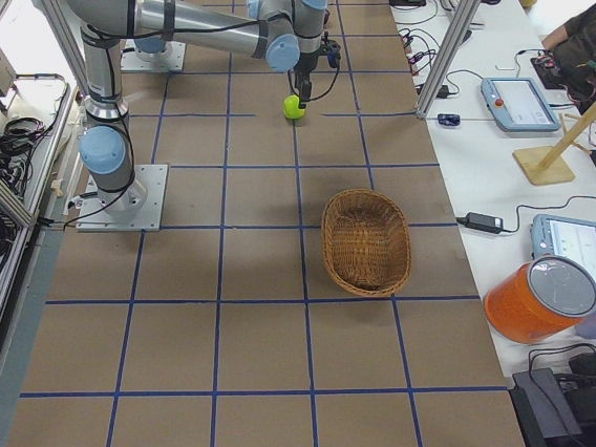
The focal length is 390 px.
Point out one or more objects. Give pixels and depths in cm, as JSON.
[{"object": "black power adapter", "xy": [488, 224], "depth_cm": 125.3}, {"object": "orange bucket with grey lid", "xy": [536, 299], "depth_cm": 92.5}, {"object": "black laptop stand", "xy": [555, 413], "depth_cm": 90.3}, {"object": "wicker basket", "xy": [366, 241], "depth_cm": 113.2}, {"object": "small blue device", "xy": [445, 119], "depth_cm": 149.2}, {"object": "aluminium frame post", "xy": [460, 23], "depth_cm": 110.5}]
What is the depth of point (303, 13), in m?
0.925
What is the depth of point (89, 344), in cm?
100.5
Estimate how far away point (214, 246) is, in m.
1.149
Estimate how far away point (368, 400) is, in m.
0.935
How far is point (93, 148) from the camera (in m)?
1.024
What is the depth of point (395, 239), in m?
1.108
